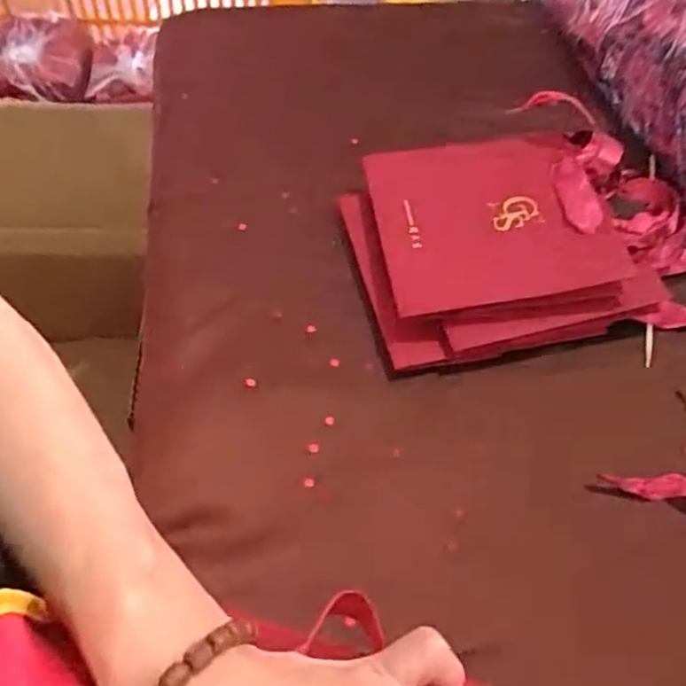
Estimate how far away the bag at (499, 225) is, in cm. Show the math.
Edge pixels: (386, 271), (620, 237)
True span ~ 14.8 cm
Apparent span = sqrt((620 - 386)**2 + (271 - 237)**2) = 236 px
Focal length ~ 680 px
Depth = focal length * true span / apparent span = 680 * 14.8 / 236 = 42.6 cm
